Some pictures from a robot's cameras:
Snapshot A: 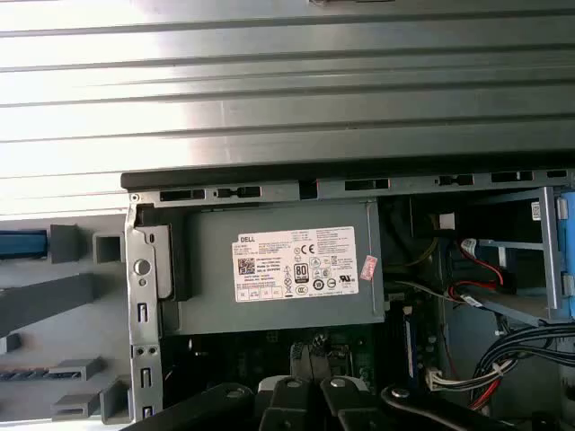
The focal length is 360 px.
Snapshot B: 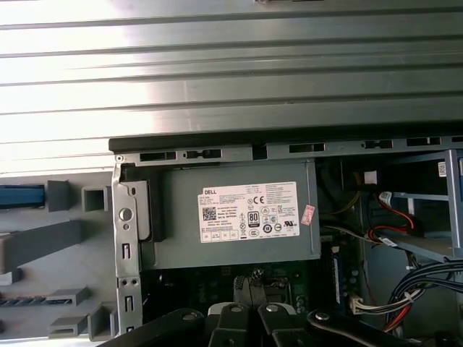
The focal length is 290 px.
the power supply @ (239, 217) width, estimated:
7.8 cm
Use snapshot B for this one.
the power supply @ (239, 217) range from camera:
22.2 cm
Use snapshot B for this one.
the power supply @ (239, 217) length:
11.9 cm
